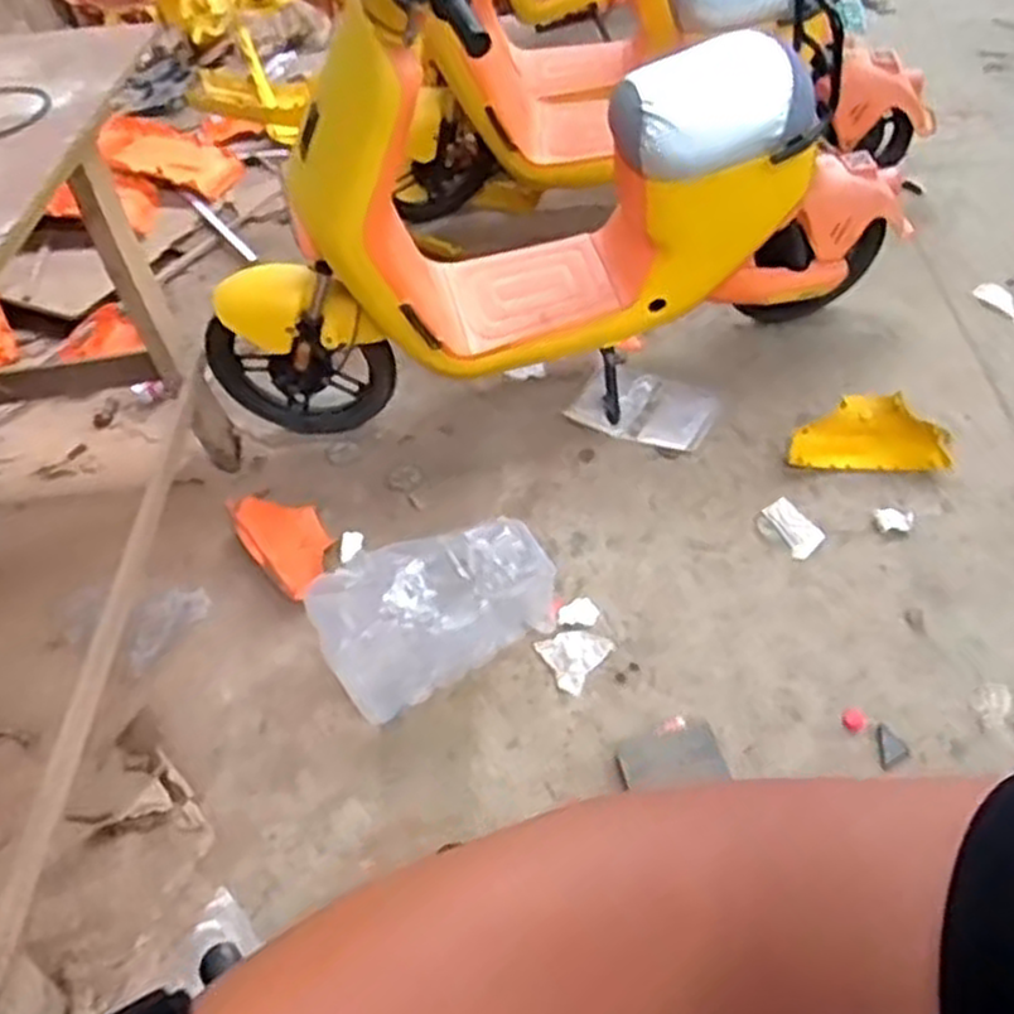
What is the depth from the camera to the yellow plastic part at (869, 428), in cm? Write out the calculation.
Edges: (790, 437), (950, 437)
True span across the view ≈ 31.9 cm
Span in the image = 950 - 790 = 160 px
Focal length ≈ 950 px
Distance from the camera = focal length × true span / span in the image = 950 × 31.9 / 160 = 189.4 cm
